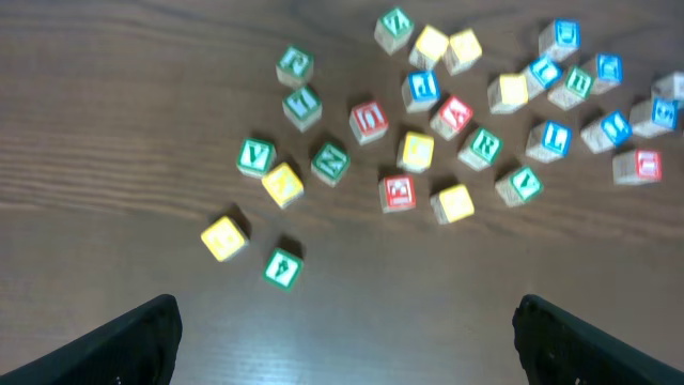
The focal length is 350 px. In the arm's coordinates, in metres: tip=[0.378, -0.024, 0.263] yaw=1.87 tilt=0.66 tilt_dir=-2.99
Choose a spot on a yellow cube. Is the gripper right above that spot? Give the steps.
Yellow cube: at (281, 182)
Spot straight below the gripper: (313, 276)
Offset right in the picture ≈ -0.034 m
Offset up in the picture ≈ 0.090 m
Picture right, in the arm's axes = (cos(yaw), sin(yaw)) = (cos(1.87), sin(1.87)) = (-0.295, 0.956)
Picture up, in the arm's axes = (-sin(yaw), cos(yaw)) = (-0.956, -0.295)
Move = offset right × picture right + offset up × picture up = -0.034 × (-0.295, 0.956) + 0.090 × (-0.956, -0.295) = (-0.076, -0.059) m
Goal = tip + move = (0.378, -0.024) + (-0.076, -0.059) = (0.302, -0.083) m
Length of the move = √((-0.076)² + (-0.059)²) = 0.096 m
Lined up (within 0.02 m)? 0.096 ≥ 0.02, so no
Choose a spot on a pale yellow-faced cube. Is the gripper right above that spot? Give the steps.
Pale yellow-faced cube: at (431, 46)
Spot straight below the gripper: (313, 276)
Offset right in the picture ≈ 0.121 m
Offset up in the picture ≈ 0.246 m
Picture right, in the arm's axes = (cos(yaw), sin(yaw)) = (cos(1.87), sin(1.87)) = (-0.295, 0.956)
Picture up, in the arm's axes = (-sin(yaw), cos(yaw)) = (-0.956, -0.295)
Move = offset right × picture right + offset up × picture up = 0.121 × (-0.295, 0.956) + 0.246 × (-0.956, -0.295) = (-0.271, 0.043) m
Goal = tip + move = (0.378, -0.024) + (-0.271, 0.043) = (0.107, 0.019) m
Length of the move = √((-0.271)² + 0.043²) = 0.274 m
Lined up (within 0.02 m)? 0.274 ≥ 0.02, so no
